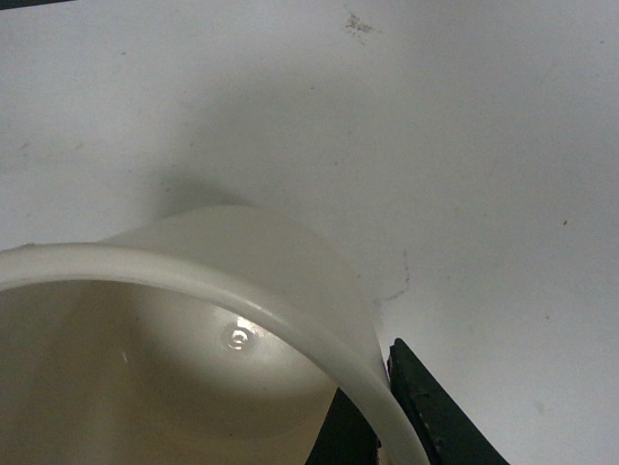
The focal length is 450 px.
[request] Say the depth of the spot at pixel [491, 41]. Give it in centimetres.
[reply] I'd say 16.3 centimetres.
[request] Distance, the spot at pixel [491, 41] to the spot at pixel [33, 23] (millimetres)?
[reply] That's roughly 168 millimetres.
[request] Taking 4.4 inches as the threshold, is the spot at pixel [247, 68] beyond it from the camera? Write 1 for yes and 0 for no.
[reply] 1
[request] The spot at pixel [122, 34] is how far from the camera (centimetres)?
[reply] 16.7 centimetres or so.
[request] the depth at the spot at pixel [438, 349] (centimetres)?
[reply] That's 15.6 centimetres.
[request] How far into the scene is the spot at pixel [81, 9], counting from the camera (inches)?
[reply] About 6.6 inches from the camera.
